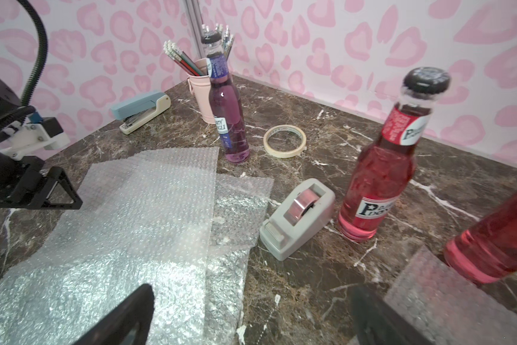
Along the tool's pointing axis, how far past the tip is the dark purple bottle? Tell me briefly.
About 278 millimetres.
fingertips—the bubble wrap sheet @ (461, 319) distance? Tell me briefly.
My estimate: 283 millimetres.
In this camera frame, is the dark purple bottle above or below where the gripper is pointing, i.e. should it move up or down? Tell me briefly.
Up.
